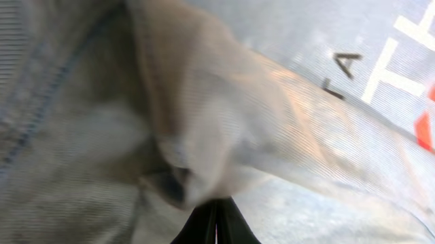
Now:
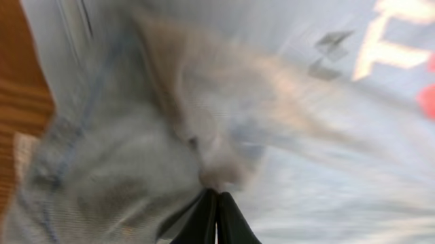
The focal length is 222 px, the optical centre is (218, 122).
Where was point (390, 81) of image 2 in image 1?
[392, 108]
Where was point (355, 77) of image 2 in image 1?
[361, 101]
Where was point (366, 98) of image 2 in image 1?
[368, 124]
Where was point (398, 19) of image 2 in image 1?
[408, 46]
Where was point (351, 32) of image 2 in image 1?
[363, 53]
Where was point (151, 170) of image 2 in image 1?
[126, 193]
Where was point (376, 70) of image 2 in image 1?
[381, 96]
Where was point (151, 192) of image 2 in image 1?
[123, 220]
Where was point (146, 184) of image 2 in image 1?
[117, 210]
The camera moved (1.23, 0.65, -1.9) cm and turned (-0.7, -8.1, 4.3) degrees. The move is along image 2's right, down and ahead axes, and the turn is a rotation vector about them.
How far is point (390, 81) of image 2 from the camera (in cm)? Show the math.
Same point in image 1: (392, 108)
Lens distortion: small
With the camera's turn undone = (392, 108) rotated by (0.7, 8.1, -4.3) degrees = (448, 87)
Disparity in x = 448 - 390 = 58 px
Pixels from centre = 448 - 218 = 230 px
Depth = (focal length * move right - pixels from centre * move ahead) / disparity = (222 * 1.23 - 230 * (-1.9)) / 58 = (273.06 - (-437)) / 58 = 710.06 / 58 = 12.2 cm
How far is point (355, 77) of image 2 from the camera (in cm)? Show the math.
Same point in image 1: (361, 101)
Lens distortion: small
With the camera's turn undone = (361, 101) rotated by (0.7, 8.1, -4.3) degrees = (408, 83)
Disparity in x = 408 - 355 = 53 px
Pixels from centre = 408 - 218 = 190 px
Depth = (focal length * move right - pixels from centre * move ahead) / disparity = (222 * 1.23 - 190 * (-1.9)) / 53 = (273.06 - (-361)) / 53 = 634.06 / 53 = 12.0 cm
